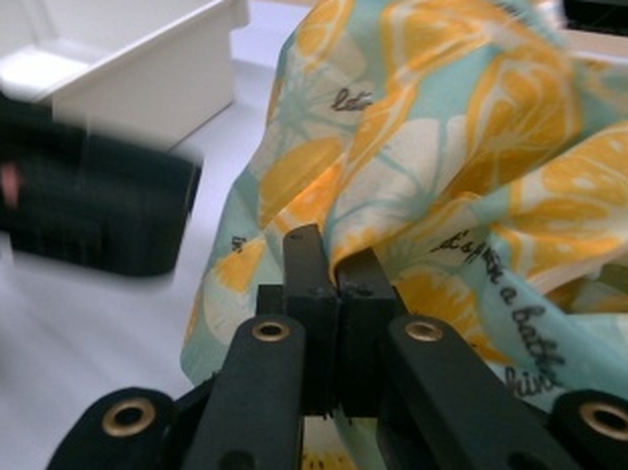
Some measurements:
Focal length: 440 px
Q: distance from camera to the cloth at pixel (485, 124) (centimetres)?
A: Approximately 10.6 centimeters.
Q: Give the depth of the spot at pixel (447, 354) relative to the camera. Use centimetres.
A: Approximately 6.5 centimeters.
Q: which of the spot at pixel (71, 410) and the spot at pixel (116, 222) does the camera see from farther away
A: The spot at pixel (71, 410).
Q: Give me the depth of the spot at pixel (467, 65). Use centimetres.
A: Approximately 10.3 centimeters.
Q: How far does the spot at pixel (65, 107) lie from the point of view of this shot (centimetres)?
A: Approximately 21.8 centimeters.
